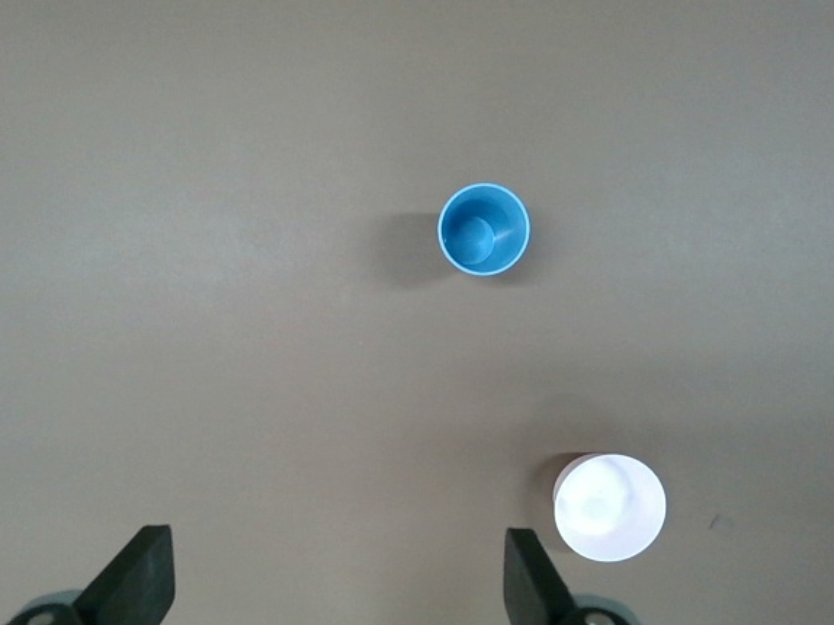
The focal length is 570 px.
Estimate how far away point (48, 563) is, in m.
0.661
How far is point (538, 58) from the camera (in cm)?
59.5
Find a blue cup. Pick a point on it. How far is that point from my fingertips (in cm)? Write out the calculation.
Where the fingertips would meet: at (338, 562), depth ~ 16.4 cm
Blue cup: at (483, 227), depth ~ 60.3 cm
Ahead = object depth - fingertip depth = 60.3 - 16.4 = 43.9 cm
Right of the fingertips ~ 12.8 cm
Down from the fingertips ~ -19.3 cm
Distance = sqrt(ahead**2 + right**2 + down**2) = sqrt(43.9**2 + 12.8**2 + (-19.3)**2) = 49.6 cm
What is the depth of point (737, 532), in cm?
64.4
